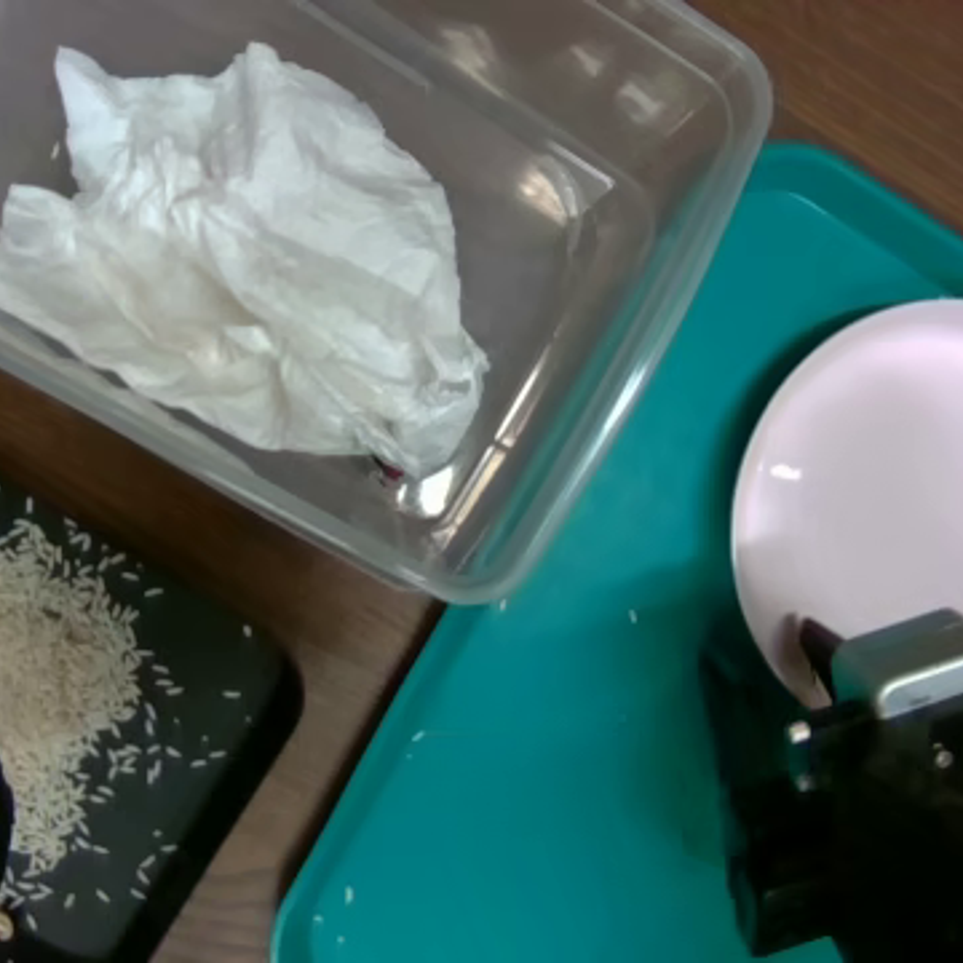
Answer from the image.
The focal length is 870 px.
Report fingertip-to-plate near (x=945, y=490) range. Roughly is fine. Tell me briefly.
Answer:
Approximately 359 millimetres.
